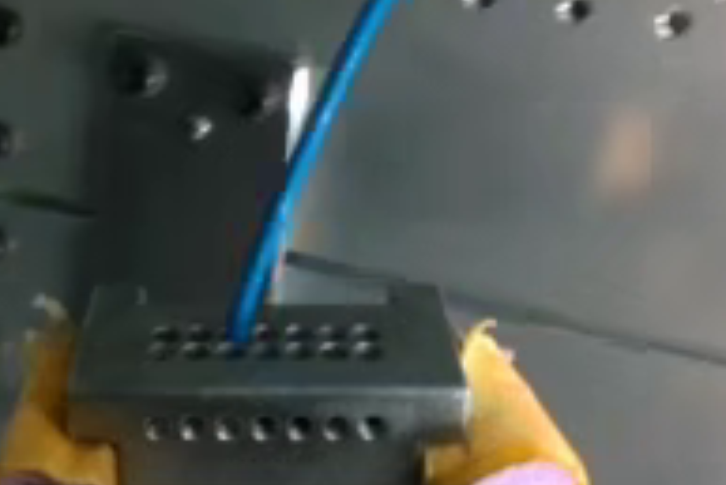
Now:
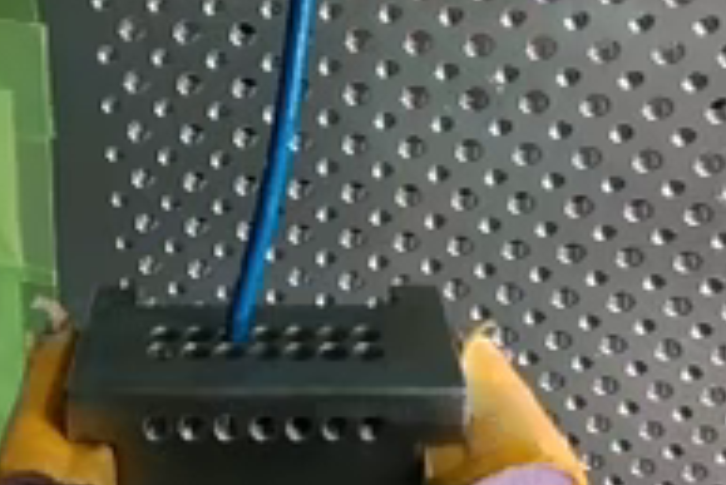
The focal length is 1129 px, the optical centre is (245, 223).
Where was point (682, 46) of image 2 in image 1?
out of view
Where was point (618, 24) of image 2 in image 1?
out of view
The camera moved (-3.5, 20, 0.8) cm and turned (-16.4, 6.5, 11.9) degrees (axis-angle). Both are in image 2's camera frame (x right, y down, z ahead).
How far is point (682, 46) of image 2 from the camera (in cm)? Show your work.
Match in image 1: out of view, so can't triangulate
Estimated depth ≈ 36.9 cm
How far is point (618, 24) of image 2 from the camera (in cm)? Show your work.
Match in image 1: out of view, so can't triangulate
Estimated depth ≈ 36.8 cm
